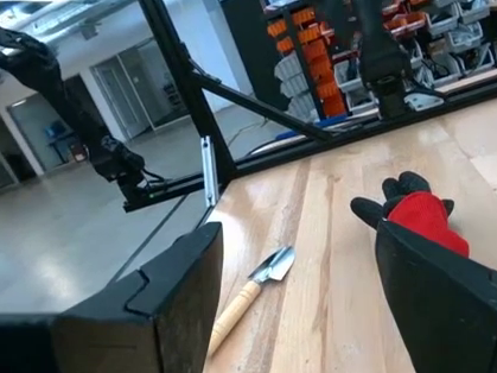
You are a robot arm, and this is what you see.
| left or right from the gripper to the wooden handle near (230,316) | left |
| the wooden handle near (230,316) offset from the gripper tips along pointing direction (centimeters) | 21.2 |
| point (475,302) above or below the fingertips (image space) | below |
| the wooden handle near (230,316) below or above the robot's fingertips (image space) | below |
